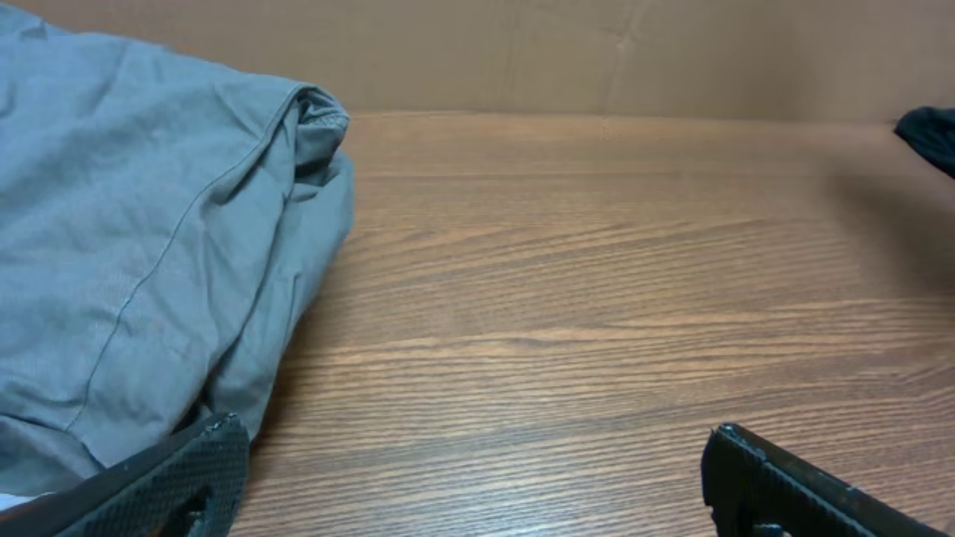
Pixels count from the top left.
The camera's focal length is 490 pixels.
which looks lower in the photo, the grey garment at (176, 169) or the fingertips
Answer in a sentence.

In the photo, the fingertips appear lower than the grey garment at (176, 169).

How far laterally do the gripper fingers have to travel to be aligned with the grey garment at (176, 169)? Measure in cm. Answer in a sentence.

The arm's lateral step to align the jaws with the grey garment at (176, 169) is 13.1 centimetres to the left.

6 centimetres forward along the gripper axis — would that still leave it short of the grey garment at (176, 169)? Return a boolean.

true

